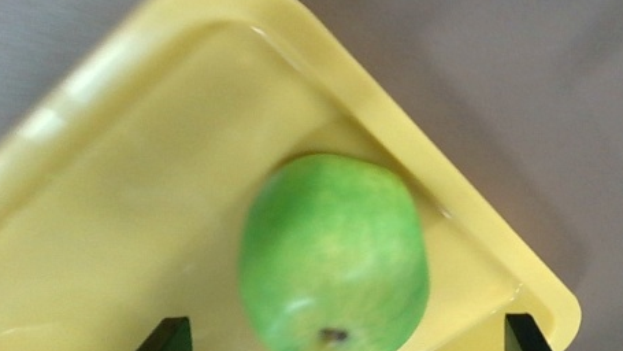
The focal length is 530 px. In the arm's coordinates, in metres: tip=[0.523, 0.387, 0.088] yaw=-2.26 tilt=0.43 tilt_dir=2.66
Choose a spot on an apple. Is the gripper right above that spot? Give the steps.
Apple: at (334, 261)
Where the gripper would land: (344, 263)
Gap right in the image ≈ -0.004 m
Gap up in the image ≈ 0.000 m
Image right, in the arm's axes = (cos(yaw), sin(yaw)) = (cos(-2.26), sin(-2.26)) = (-0.636, -0.772)
Image up, in the arm's axes = (-sin(yaw), cos(yaw)) = (0.772, -0.636)
Move = gap right · image right + gap up · image up = -0.004 · (-0.636, -0.772) + 0.000 · (0.772, -0.636) = (0.003, 0.003) m
Target = tip + move = (0.523, 0.387) + (0.003, 0.003) = (0.526, 0.390) m
Length of the move = √(0.003² + 0.003²) = 0.004 m
Lined up (within 0.02 m)? 0.004 < 0.02, so yes
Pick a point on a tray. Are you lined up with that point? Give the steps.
Tray: at (107, 89)
Where the gripper would land: (344, 263)
Gap right in the image ≈ -0.078 m
Gap up in the image ≈ 0.057 m
Image right, in the arm's axes = (cos(yaw), sin(yaw)) = (cos(-2.26), sin(-2.26)) = (-0.636, -0.772)
Image up, in the arm's axes = (-sin(yaw), cos(yaw)) = (0.772, -0.636)
Move = gap right · image right + gap up · image up = -0.078 · (-0.636, -0.772) + 0.057 · (0.772, -0.636) = (0.094, 0.024) m
Target = tip + move = (0.523, 0.387) + (0.094, 0.024) = (0.617, 0.411) m
Length of the move = √(0.094² + 0.024²) = 0.097 m
Lined up (within 0.02 m)? 0.097 ≥ 0.02, so no
